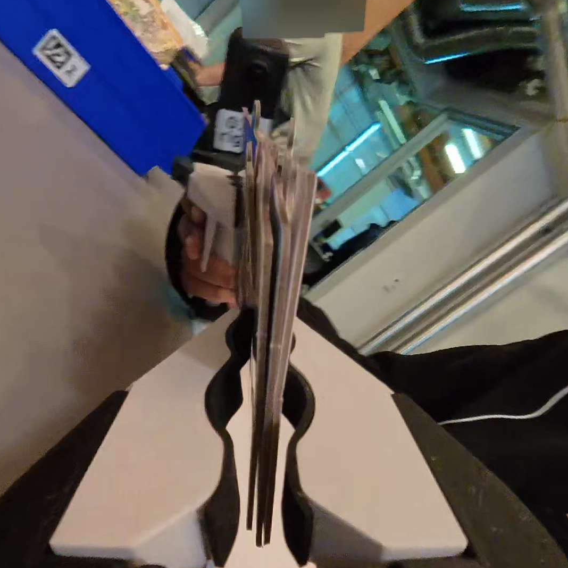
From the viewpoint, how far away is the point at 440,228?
342.3 centimetres

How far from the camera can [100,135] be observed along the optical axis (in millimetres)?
503

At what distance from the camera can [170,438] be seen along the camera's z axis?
7.8cm

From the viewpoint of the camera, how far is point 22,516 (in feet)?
0.201

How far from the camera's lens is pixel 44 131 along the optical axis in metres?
0.374

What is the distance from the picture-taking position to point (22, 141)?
1.053 feet

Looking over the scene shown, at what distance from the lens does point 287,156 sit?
109mm

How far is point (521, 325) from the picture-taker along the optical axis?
293.9 cm
